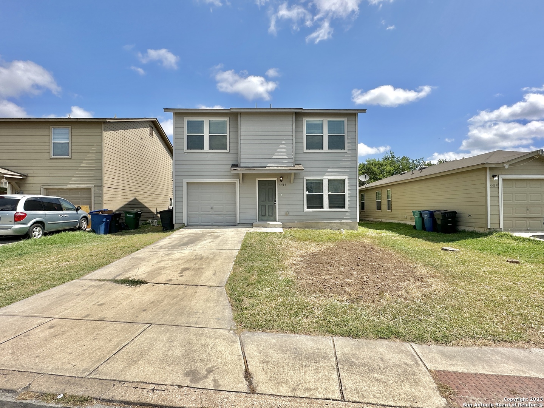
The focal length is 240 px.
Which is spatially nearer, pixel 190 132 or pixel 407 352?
pixel 407 352

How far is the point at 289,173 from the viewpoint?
35.0ft

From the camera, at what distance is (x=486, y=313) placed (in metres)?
3.22

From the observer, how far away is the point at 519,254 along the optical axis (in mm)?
6504

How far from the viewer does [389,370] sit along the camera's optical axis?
2229mm

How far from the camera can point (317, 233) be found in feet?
30.8

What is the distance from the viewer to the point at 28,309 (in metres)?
3.37

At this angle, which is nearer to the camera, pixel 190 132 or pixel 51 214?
pixel 51 214

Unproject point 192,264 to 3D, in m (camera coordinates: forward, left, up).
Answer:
(5.39, 1.76, -1.35)

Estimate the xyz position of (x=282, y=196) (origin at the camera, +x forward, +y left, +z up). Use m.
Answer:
(11.03, -0.45, 0.33)

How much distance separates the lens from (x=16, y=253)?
6.21m

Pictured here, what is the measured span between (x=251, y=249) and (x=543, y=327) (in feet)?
17.1

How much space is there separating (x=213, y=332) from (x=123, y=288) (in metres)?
2.23

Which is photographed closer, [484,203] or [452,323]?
[452,323]

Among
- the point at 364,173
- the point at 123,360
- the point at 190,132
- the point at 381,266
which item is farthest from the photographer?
the point at 364,173

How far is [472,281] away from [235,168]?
8.42 metres

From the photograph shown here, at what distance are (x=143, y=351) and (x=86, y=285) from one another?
2.65 meters

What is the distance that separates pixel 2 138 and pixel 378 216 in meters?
22.1

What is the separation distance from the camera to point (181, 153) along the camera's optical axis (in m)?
10.8

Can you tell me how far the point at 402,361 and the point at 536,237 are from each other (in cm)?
970

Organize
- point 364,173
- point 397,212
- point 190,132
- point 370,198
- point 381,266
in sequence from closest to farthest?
1. point 381,266
2. point 190,132
3. point 397,212
4. point 370,198
5. point 364,173

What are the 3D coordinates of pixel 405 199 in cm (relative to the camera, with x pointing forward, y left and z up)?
(1498, -821, 29)

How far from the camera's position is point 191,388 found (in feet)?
6.65
